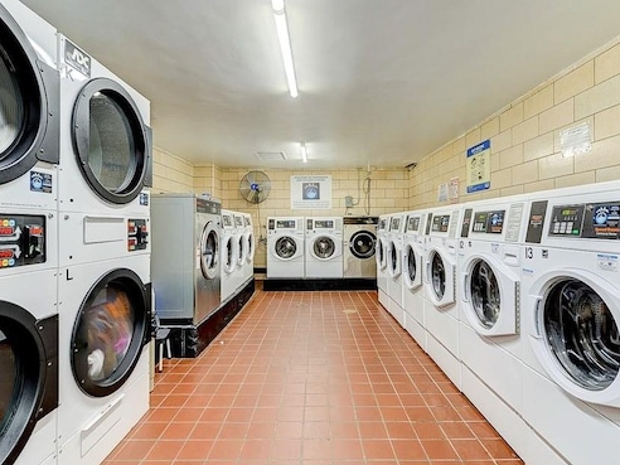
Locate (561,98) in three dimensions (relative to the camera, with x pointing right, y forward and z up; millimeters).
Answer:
(1940, 2521, 1036)

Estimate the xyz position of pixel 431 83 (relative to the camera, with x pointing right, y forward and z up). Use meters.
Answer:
(1.02, 2.73, 1.25)

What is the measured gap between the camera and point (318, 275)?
586 cm

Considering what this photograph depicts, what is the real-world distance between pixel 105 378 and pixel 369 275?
4.69m

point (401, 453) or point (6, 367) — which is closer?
point (6, 367)

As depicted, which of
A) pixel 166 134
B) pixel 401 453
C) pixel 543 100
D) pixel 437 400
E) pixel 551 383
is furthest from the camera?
pixel 166 134

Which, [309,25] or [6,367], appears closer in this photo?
[6,367]

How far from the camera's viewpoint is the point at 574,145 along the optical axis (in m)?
2.44

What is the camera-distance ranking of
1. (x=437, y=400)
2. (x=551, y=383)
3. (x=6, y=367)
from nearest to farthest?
(x=6, y=367) → (x=551, y=383) → (x=437, y=400)

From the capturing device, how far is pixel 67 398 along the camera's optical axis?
4.54 feet

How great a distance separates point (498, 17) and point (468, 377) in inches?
86.2

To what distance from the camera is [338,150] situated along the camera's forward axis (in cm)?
511

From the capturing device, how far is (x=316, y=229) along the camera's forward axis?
581cm

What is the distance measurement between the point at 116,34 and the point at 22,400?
6.56 feet

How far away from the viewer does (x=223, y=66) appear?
7.91ft

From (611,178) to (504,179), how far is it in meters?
1.21

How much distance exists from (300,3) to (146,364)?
7.39 feet

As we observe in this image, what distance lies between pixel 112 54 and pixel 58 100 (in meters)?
1.28

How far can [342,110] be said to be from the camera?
3.33m

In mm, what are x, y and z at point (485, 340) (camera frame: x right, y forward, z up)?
(1025, 1952, -628)

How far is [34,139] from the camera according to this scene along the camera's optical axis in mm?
1160

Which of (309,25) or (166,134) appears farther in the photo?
(166,134)

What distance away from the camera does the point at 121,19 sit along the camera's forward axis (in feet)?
6.07
